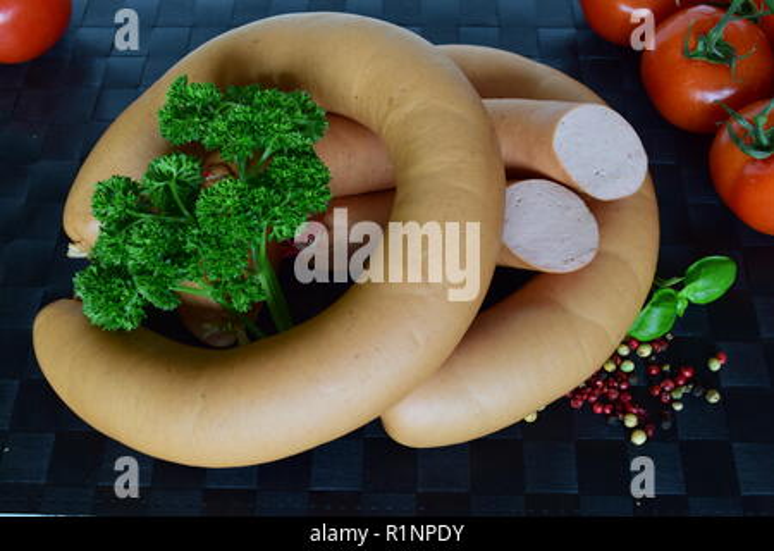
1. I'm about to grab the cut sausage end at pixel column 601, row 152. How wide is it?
roughly 1.6 inches
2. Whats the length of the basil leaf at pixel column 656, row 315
roughly 1.0 inches
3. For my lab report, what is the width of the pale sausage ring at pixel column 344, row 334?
roughly 7.0 inches
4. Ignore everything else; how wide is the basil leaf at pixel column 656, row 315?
roughly 0.5 inches
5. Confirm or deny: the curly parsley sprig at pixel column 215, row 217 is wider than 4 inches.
no
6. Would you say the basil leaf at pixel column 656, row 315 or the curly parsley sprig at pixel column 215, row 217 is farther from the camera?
the basil leaf
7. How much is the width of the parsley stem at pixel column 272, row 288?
roughly 0.2 inches
